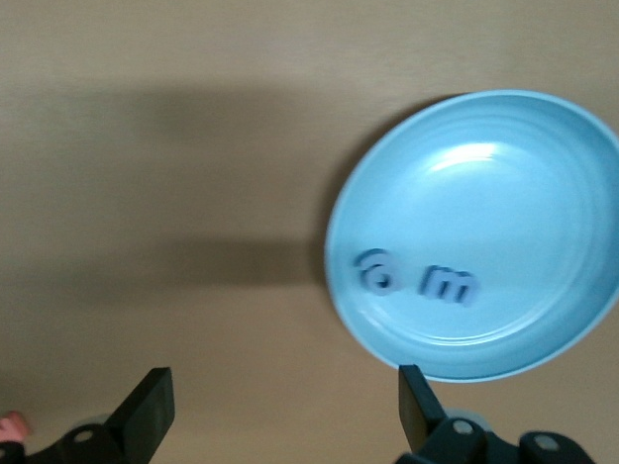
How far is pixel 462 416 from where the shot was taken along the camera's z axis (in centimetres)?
30.9

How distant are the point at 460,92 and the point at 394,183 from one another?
0.068 meters

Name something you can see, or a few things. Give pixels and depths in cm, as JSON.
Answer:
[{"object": "blue plate", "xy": [548, 320], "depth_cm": 27.1}]

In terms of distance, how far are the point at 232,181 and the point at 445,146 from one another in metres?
0.138

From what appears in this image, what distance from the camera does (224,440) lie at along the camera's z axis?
321 mm

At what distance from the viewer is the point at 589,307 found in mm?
259

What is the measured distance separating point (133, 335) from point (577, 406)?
36.0 centimetres

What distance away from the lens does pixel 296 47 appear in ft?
0.742

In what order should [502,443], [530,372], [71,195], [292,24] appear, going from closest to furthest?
[502,443] < [292,24] < [71,195] < [530,372]

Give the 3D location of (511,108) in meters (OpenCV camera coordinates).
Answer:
(0.119, -0.073, 0.223)

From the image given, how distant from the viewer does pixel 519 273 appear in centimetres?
26.8

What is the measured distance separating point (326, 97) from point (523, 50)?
0.398ft

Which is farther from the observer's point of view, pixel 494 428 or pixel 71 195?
pixel 494 428

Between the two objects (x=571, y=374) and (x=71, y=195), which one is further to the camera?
(x=571, y=374)

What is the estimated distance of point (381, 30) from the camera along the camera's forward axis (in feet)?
0.733

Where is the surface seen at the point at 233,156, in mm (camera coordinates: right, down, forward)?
(-49, -48, 246)

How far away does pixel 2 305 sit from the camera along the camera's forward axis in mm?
278

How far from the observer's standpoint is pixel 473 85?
0.233 meters
